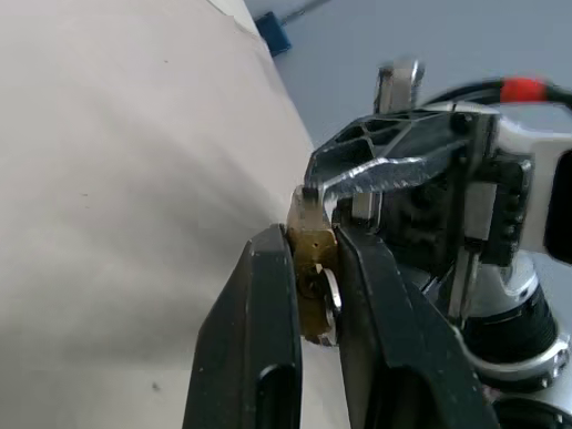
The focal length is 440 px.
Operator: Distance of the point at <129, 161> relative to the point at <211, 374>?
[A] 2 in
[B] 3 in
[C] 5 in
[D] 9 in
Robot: [C] 5 in
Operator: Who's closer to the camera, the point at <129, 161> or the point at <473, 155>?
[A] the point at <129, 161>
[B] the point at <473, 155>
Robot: [B] the point at <473, 155>
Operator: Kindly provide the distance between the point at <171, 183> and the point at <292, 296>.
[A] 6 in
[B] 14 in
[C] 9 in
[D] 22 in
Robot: [A] 6 in
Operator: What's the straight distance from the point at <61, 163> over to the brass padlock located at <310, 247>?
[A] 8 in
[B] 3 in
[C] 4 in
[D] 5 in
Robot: [C] 4 in
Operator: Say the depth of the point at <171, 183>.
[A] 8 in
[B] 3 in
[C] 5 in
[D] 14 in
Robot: [A] 8 in
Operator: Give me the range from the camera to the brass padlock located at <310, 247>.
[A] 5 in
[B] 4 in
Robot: [B] 4 in
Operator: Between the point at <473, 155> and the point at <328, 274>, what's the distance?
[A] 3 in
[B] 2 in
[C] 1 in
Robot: [A] 3 in
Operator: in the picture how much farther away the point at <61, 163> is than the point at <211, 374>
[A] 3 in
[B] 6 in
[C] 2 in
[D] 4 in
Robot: [A] 3 in
